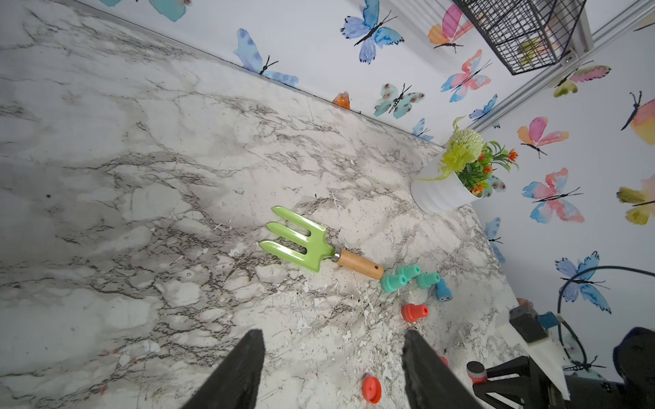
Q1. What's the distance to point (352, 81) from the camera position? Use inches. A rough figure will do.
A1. 21 inches

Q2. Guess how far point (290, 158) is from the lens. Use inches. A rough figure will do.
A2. 15 inches

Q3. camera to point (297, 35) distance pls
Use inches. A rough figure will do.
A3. 16 inches

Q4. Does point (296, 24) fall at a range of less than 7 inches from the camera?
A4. No

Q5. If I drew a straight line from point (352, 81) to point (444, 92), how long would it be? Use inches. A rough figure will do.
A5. 11 inches

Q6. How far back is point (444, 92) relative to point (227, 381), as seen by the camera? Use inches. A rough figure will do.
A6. 22 inches

